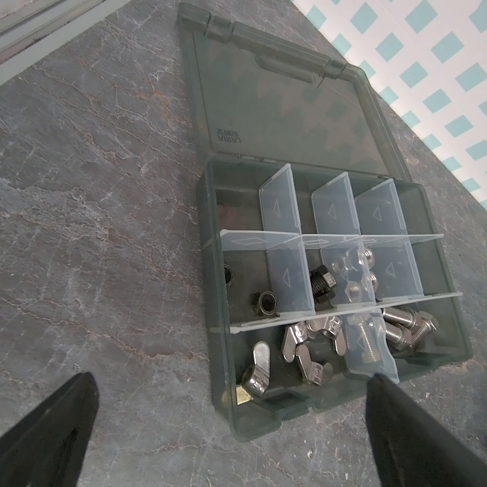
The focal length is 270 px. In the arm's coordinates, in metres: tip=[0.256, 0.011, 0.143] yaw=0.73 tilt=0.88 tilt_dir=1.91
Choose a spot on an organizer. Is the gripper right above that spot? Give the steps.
Organizer: pixel (308, 193)
Spot straight below the gripper: (151, 360)
Gap right in the picture ≈ 0.165 m
Gap up in the picture ≈ 0.164 m
Picture right, in the arm's axes = (cos(yaw), sin(yaw)) = (cos(0.73), sin(0.73)) = (0.745, 0.667)
Picture up, in the arm's axes = (-sin(yaw), cos(yaw)) = (-0.667, 0.745)
Move = gap right × picture right + gap up × picture up = 0.165 × (0.745, 0.667) + 0.164 × (-0.667, 0.745) = (0.014, 0.232) m
New position = tip + move = (0.256, 0.011) + (0.014, 0.232) = (0.270, 0.243) m
Length of the move = √(0.014² + 0.232²) = 0.232 m
Lined up (within 0.02 m)? 0.232 ≥ 0.02, so no
